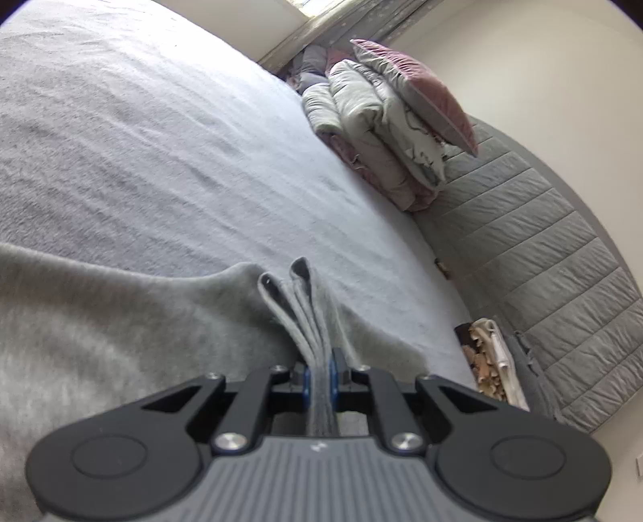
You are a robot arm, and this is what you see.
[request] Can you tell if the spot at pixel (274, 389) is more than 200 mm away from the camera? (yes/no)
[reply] No.
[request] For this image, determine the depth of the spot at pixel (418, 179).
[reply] 994 mm.
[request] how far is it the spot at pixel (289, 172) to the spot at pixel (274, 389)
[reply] 427 mm.
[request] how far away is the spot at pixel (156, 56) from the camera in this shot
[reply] 370 mm.
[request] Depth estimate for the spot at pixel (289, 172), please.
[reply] 464 mm.
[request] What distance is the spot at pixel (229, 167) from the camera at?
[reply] 325 mm.
